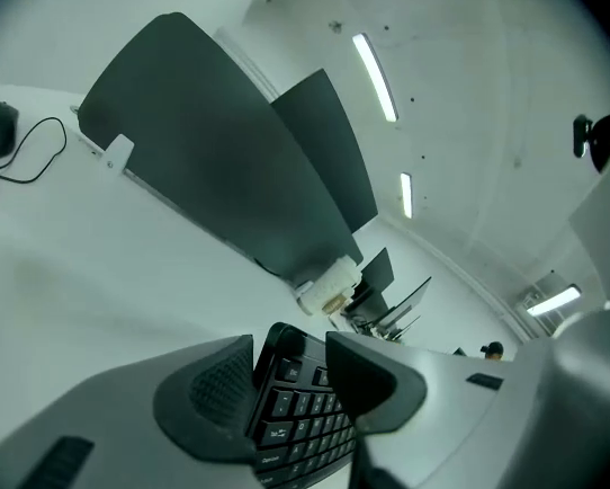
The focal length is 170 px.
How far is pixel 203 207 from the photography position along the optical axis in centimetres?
29.0

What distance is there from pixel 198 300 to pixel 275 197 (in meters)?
0.246

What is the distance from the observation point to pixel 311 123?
1.340 ft

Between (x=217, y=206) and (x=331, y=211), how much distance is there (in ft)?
0.889

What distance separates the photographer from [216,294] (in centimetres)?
21.7

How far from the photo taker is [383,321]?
2.709ft

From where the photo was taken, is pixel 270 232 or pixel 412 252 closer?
pixel 270 232

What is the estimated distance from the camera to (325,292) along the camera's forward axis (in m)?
0.457

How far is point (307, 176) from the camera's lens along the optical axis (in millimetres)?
351

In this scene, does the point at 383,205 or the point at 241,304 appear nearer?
the point at 241,304

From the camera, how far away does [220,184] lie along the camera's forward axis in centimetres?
28.1

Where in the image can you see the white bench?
(60, 296)

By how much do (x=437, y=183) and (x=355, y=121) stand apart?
6.815ft

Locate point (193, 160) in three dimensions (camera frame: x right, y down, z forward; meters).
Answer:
(-0.185, -0.145, 0.236)

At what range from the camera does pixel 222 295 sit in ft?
0.745

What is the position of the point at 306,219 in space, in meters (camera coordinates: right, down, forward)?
(0.005, -0.062, 0.416)

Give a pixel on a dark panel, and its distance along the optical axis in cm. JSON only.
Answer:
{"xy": [206, 161], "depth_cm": 24.8}

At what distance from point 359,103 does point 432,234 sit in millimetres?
3704

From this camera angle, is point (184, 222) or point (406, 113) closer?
point (184, 222)

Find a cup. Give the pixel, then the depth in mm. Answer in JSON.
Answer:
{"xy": [329, 285], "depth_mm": 457}

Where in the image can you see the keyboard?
(301, 420)
